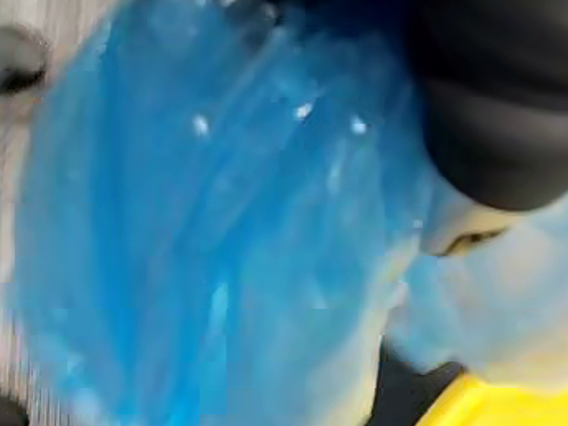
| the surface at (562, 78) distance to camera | 4.9 cm. |
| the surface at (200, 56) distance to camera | 10.2 cm. |
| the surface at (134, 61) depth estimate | 11.0 cm. |
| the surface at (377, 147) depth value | 8.4 cm. |
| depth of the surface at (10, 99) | 57.7 cm. |
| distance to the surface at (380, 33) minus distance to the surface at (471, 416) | -19.2 cm. |
